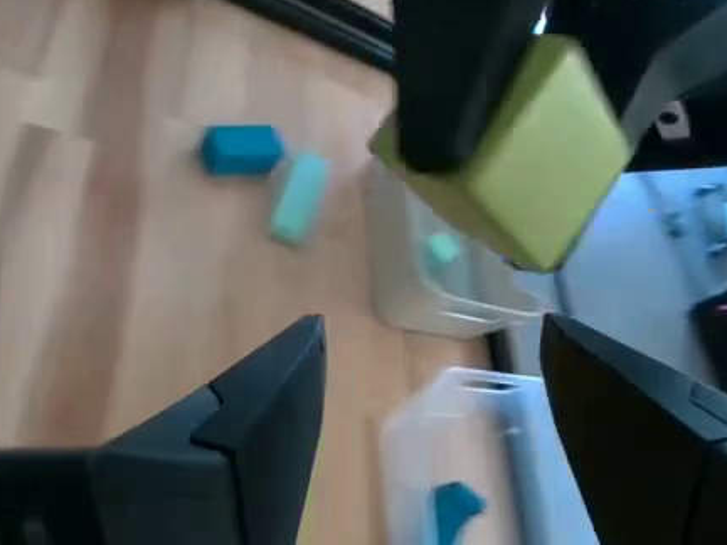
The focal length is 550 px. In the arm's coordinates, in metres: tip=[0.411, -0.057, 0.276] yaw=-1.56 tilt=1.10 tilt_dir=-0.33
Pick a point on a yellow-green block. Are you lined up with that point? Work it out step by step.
Yellow-green block: pixel (534, 150)
Where the gripper would land if it went straight down: (122, 529)
Offset right in the picture ≈ -0.002 m
Offset up in the picture ≈ 0.025 m
Picture right, in the arm's axes = (cos(yaw), sin(yaw)) = (cos(-1.56), sin(-1.56)) = (0.011, -1.000)
Picture up, in the arm's axes = (-sin(yaw), cos(yaw)) = (1.000, 0.011)
Move = offset right · picture right + offset up · picture up = -0.002 · (0.011, -1.000) + 0.025 · (1.000, 0.011) = (0.025, 0.002) m
New position = tip + move = (0.411, -0.057) + (0.025, 0.002) = (0.436, -0.055) m
Length of the move = √(0.025² + 0.002²) = 0.025 m
Lined up (within 0.02 m)? 0.025 ≥ 0.02, so no
